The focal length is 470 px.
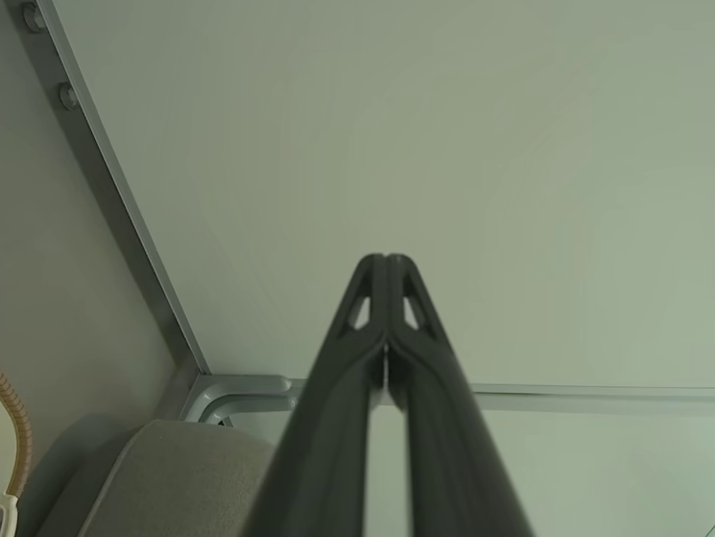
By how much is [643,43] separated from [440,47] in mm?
211

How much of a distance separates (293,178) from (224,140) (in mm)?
102

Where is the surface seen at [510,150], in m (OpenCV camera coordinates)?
(0.193, -0.148, 0.571)

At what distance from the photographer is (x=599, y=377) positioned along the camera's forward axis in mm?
825

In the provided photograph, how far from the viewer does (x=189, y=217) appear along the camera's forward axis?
0.708 meters

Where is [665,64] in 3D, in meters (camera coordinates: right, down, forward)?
(0.331, -0.218, 0.472)

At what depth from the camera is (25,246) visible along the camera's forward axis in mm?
604

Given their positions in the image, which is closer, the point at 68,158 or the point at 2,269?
the point at 2,269

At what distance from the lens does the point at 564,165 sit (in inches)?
22.49

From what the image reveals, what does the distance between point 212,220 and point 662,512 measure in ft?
3.933

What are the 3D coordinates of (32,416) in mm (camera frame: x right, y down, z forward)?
(-419, 192, 622)

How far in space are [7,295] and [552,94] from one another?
0.693 m

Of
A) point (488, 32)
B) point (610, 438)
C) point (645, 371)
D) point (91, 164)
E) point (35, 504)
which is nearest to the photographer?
point (488, 32)

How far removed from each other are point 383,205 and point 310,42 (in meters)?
0.230

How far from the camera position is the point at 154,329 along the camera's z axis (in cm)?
90.7

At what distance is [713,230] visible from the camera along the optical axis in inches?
23.31

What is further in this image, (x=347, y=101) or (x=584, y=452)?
(x=584, y=452)

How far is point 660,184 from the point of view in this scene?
56.4cm

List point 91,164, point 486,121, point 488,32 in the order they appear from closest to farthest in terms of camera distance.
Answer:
point 488,32 < point 486,121 < point 91,164

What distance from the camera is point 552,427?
0.918 meters

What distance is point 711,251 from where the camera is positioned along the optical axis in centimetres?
61.3

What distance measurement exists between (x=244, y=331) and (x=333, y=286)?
21.2 centimetres

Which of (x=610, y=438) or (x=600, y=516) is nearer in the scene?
(x=610, y=438)
